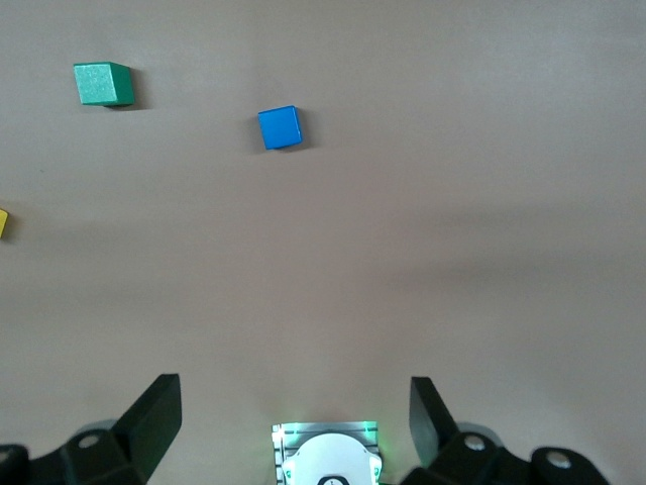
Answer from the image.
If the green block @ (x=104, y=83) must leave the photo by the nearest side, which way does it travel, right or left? left
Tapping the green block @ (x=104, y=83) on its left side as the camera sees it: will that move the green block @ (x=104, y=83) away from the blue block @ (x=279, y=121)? no
